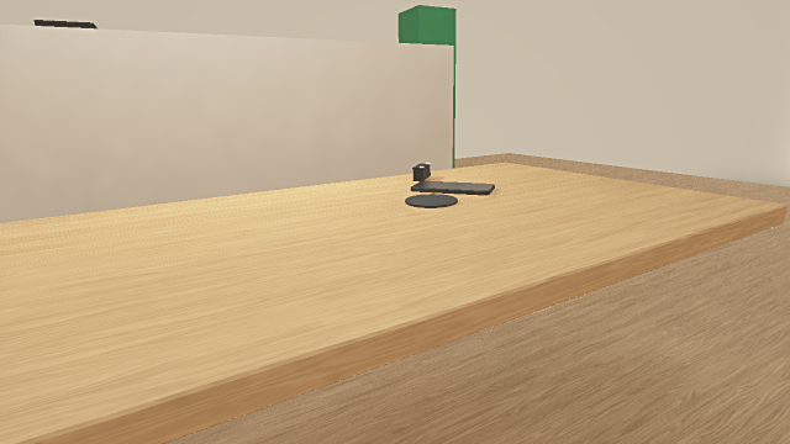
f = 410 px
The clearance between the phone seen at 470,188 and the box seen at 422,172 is 4 centimeters.
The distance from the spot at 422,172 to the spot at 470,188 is 14 centimeters.
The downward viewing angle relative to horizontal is 16°.
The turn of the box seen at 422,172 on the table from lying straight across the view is 72°.
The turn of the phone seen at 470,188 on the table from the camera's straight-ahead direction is 68°.
